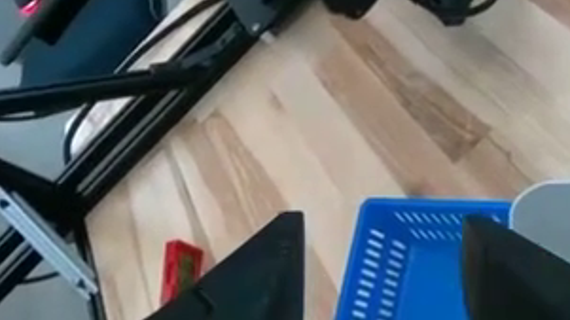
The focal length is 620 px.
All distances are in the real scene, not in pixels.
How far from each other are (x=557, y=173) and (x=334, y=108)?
0.712 feet

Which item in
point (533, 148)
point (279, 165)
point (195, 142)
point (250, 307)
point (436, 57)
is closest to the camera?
point (250, 307)

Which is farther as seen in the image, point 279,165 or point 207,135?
point 207,135

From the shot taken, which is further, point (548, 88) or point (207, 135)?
point (207, 135)

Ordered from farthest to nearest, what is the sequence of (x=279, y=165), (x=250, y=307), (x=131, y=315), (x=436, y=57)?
1. (x=131, y=315)
2. (x=279, y=165)
3. (x=436, y=57)
4. (x=250, y=307)

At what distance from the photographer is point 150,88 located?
66.7 centimetres

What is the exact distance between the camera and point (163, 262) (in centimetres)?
56.9

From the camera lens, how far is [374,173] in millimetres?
506

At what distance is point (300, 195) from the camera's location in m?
0.547

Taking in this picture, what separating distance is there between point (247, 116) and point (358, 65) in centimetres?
13.6

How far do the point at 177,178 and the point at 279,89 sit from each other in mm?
149

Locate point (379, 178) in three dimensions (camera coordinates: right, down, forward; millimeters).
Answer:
(78, 15, 499)

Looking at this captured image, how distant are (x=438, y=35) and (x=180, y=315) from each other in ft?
1.608

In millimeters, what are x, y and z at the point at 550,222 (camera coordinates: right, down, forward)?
(154, 36, 346)

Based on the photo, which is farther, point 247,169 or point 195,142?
point 195,142

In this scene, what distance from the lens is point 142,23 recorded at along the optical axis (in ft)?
5.526

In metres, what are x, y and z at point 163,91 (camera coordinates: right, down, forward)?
(-0.131, -0.076, 0.681)

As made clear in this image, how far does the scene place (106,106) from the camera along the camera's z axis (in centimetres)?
80.3

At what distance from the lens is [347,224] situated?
1.646ft

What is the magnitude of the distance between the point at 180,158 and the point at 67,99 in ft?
0.426

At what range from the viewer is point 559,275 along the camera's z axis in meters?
0.078

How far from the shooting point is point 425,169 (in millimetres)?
475

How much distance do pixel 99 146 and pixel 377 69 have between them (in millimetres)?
373
